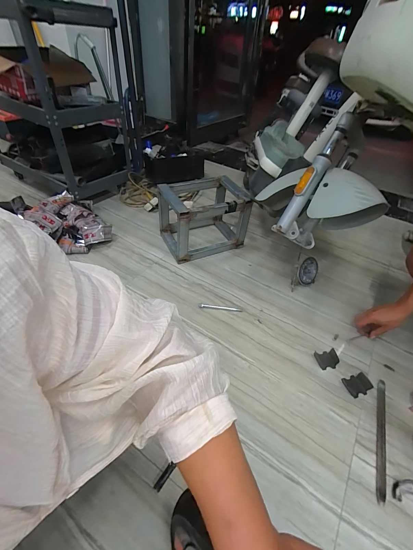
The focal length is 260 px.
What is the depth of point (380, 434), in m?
0.623
